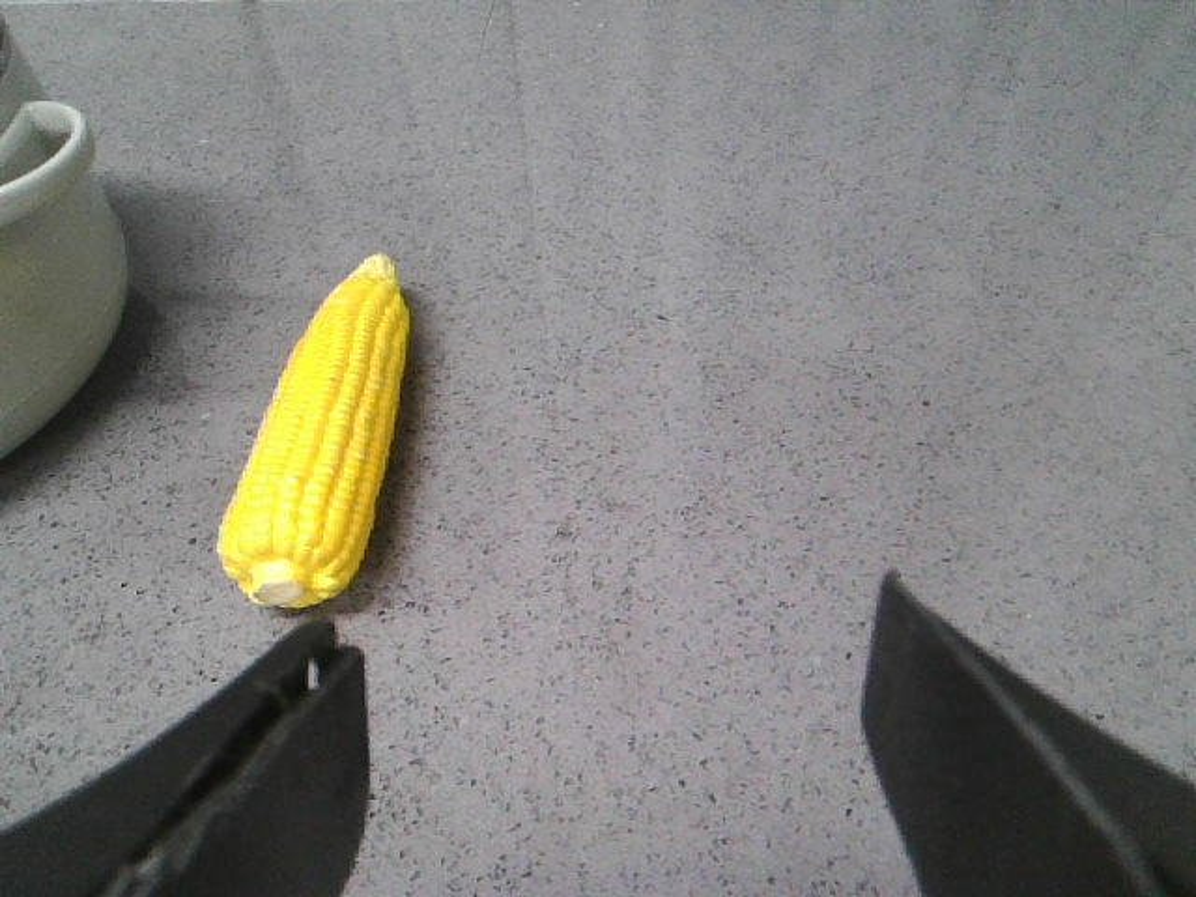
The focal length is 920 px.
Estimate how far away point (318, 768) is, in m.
0.100
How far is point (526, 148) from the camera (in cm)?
55.2
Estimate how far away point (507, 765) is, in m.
0.300
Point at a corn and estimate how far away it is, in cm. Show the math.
Pixel: (296, 524)
Edges: (268, 409), (387, 454)
Size in the image = √((387 − 268)² + (454 − 409)²) = 127 px
Physical size ≈ 4.7 cm
Depth = focal length × physical size / size in the image = 920 × 4.7 / 127 = 34.0 cm
